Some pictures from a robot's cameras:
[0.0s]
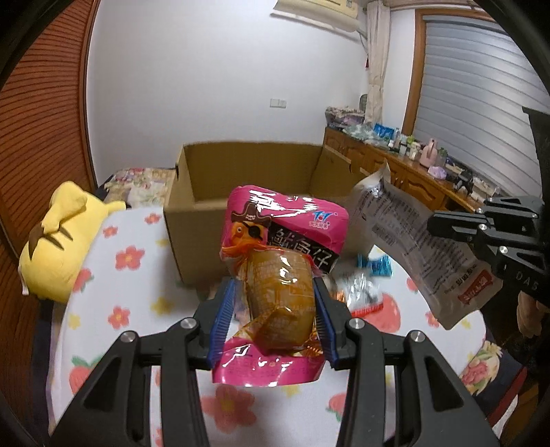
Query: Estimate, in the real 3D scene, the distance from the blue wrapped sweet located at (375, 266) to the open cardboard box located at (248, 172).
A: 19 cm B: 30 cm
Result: B: 30 cm
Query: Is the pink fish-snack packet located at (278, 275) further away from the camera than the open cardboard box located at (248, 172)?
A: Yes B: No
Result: B: No
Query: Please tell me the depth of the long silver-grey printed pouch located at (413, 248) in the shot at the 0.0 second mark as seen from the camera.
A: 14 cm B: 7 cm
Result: A: 14 cm
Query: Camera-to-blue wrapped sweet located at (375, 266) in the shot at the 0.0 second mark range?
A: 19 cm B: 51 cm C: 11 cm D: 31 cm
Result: D: 31 cm
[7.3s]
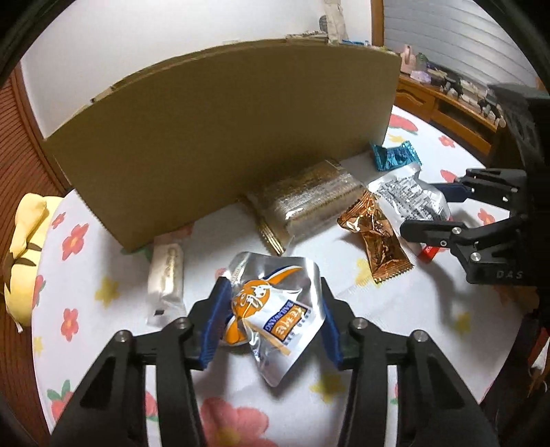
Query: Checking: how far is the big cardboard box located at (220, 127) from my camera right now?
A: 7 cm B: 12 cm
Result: B: 12 cm
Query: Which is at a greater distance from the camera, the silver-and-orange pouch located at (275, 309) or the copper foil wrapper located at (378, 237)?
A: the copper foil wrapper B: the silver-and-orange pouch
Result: A: the copper foil wrapper
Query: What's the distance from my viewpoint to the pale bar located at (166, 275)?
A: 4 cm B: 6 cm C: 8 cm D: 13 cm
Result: D: 13 cm
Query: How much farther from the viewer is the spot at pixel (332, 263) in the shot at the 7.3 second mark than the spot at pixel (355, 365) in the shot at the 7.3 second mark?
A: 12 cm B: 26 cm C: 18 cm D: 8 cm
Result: D: 8 cm
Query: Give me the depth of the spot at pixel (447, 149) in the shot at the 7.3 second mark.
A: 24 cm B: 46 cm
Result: A: 24 cm
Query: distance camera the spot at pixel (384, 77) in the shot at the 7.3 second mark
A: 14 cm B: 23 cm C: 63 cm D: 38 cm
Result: A: 14 cm
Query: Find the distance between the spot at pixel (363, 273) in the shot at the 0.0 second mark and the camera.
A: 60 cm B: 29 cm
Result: B: 29 cm
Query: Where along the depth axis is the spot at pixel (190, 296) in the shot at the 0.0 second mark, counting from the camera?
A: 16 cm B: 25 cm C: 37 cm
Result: B: 25 cm
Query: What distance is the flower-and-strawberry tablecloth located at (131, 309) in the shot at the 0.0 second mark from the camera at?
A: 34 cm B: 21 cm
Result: B: 21 cm
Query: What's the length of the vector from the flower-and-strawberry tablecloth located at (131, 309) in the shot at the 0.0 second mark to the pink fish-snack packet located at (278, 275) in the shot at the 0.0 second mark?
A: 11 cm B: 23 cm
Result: B: 23 cm
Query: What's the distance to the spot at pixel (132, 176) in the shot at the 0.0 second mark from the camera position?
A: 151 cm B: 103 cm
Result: B: 103 cm
